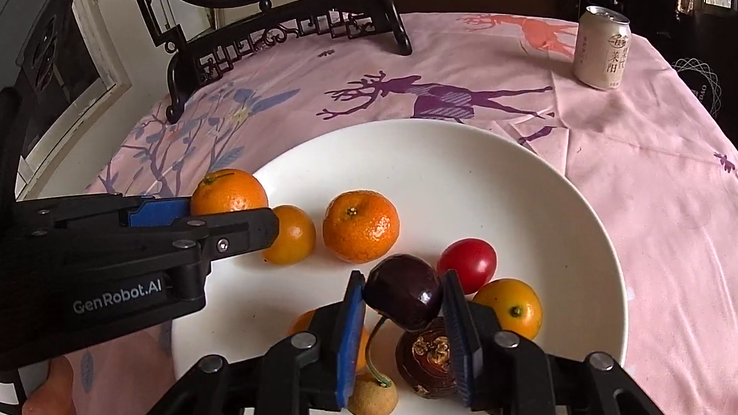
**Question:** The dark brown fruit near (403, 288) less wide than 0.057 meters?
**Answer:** Yep

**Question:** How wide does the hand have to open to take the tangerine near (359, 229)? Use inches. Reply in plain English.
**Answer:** The tangerine near (359, 229) measures 1.7 inches across.

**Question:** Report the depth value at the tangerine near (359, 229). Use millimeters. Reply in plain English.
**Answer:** Measured from the camera, the tangerine near (359, 229) is 169 millimeters away.

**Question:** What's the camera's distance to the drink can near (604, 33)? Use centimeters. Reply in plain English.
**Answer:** The drink can near (604, 33) is at a depth of 25.6 centimeters.

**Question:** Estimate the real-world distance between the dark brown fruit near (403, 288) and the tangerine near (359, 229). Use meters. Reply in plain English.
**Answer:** The Euclidean distance from the dark brown fruit near (403, 288) to the tangerine near (359, 229) measures 0.068 meters.

